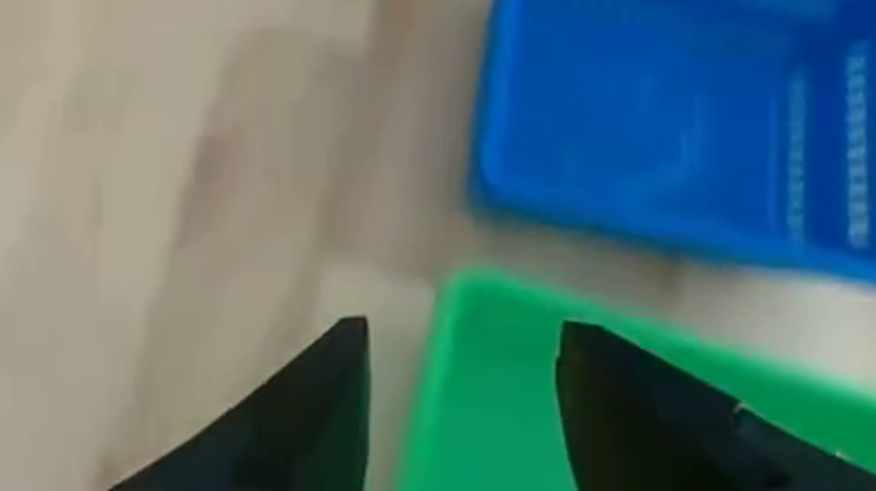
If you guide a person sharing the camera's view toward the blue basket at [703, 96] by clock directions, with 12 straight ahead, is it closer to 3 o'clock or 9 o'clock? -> 3 o'clock
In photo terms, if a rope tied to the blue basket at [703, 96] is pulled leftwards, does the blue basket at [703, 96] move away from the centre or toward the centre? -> toward the centre
